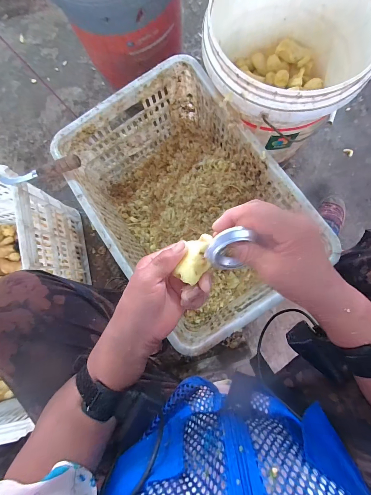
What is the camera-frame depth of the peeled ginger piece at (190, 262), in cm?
28.9
